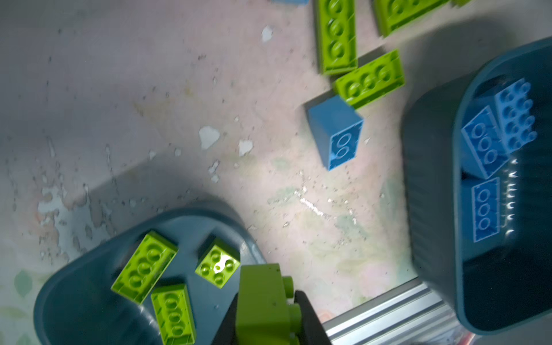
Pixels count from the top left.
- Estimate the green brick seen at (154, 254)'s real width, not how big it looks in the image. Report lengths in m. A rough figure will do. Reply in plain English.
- For the green brick seen at (154, 254), the width is 0.03 m.
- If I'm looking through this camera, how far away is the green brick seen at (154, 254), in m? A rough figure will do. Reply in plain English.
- The estimated depth of the green brick seen at (154, 254) from the camera is 0.19 m.
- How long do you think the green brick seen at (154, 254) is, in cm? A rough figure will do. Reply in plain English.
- The span of the green brick seen at (154, 254) along its longest direction is 7 cm.
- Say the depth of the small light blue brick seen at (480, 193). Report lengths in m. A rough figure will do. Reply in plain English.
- The small light blue brick seen at (480, 193) has a depth from the camera of 0.21 m.
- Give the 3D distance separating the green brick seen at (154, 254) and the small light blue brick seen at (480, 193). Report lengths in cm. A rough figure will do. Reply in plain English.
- As the crow flies, the green brick seen at (154, 254) to the small light blue brick seen at (480, 193) is 35 cm.
